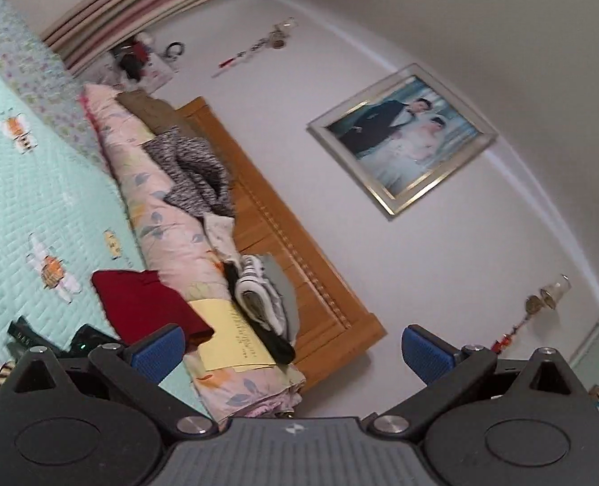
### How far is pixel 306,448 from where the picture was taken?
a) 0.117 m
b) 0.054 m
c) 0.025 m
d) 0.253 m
b

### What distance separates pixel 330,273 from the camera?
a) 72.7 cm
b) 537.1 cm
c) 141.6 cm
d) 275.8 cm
c

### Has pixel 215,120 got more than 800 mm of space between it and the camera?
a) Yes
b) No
a

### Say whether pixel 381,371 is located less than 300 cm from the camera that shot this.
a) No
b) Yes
b

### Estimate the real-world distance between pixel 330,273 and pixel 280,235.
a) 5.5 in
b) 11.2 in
b

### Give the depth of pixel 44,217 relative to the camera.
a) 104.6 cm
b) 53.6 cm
b

